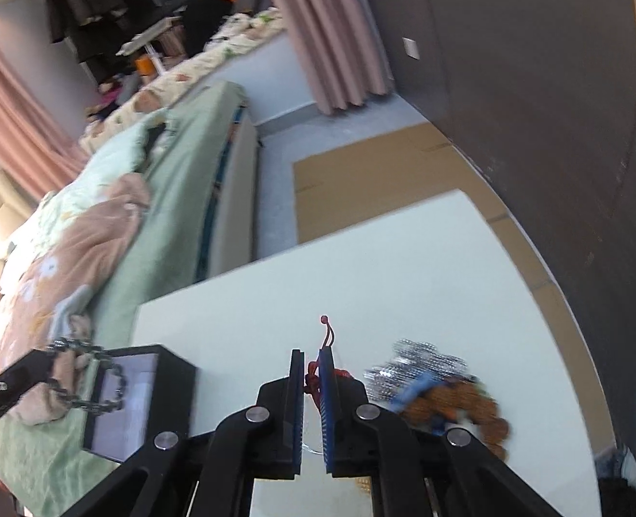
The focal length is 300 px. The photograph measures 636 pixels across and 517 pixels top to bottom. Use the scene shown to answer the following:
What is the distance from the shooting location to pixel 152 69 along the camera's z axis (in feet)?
4.374

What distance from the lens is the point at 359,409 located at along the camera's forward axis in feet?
0.262

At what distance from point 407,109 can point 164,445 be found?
1630 mm

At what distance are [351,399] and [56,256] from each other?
679mm

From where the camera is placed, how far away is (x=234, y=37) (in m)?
1.257

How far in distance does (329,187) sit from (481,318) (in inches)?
39.54

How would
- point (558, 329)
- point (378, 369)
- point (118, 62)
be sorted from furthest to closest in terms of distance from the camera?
point (118, 62) > point (558, 329) > point (378, 369)

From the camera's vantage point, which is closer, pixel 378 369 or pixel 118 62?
pixel 378 369

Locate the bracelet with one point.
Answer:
[88,383]

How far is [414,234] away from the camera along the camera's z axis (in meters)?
0.284

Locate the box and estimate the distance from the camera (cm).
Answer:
(144, 403), 19.6 cm

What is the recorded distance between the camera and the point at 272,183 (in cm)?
132.4

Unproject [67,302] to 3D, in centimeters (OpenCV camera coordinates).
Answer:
(-42.6, 6.6, 36.9)

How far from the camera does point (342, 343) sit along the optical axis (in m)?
0.241

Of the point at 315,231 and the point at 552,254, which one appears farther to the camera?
the point at 315,231

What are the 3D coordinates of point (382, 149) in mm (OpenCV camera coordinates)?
(279, -471, 1202)

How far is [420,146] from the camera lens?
44.41 inches

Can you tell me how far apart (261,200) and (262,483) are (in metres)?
1.184

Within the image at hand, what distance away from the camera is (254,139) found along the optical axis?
1.437 metres
